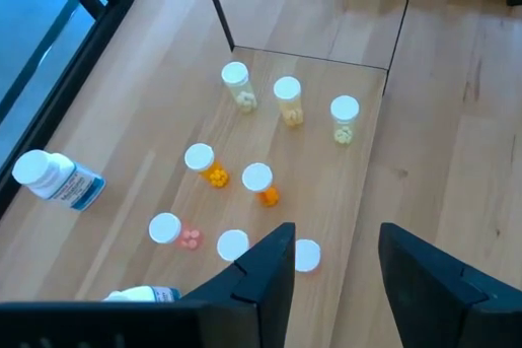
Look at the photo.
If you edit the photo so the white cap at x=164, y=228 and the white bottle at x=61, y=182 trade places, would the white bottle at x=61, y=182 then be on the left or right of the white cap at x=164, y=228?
right
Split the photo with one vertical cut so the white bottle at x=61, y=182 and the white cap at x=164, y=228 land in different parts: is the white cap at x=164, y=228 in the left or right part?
right
